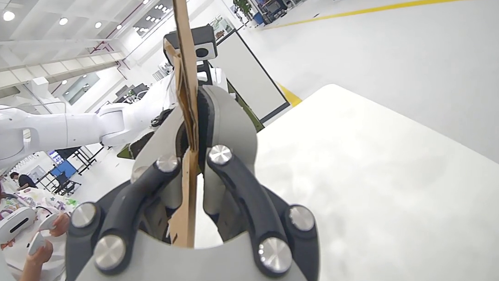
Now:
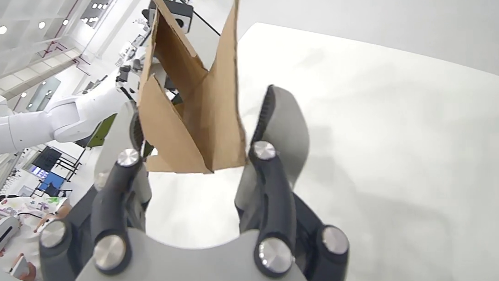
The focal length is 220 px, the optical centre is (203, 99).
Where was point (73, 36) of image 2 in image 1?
[122, 41]
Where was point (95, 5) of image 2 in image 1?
[149, 18]
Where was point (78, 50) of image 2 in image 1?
[123, 54]
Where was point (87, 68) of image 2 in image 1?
[126, 72]
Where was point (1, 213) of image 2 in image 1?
[21, 202]
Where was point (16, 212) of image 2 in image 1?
[35, 204]
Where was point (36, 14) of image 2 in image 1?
[95, 14]
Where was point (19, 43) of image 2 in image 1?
[74, 36]
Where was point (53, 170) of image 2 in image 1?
[69, 159]
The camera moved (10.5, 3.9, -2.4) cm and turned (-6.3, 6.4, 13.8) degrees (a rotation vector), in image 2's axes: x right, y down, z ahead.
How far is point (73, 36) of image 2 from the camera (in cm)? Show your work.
Match in image 1: (122, 41)
Lens distortion: small
Without the rotation = (122, 41) rotated by (6.3, -6.4, -13.8) degrees = (74, 37)
Shift in x = 74 - 73 = 1 px, too small to triangulate
Depth: about 663.7 cm
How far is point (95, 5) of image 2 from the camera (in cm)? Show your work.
Match in image 1: (149, 18)
Lens distortion: small
Without the rotation = (149, 18) rotated by (6.3, -6.4, -13.8) degrees = (96, 5)
Shift in x = 96 - 95 = 1 px, too small to triangulate
Depth: about 652.5 cm
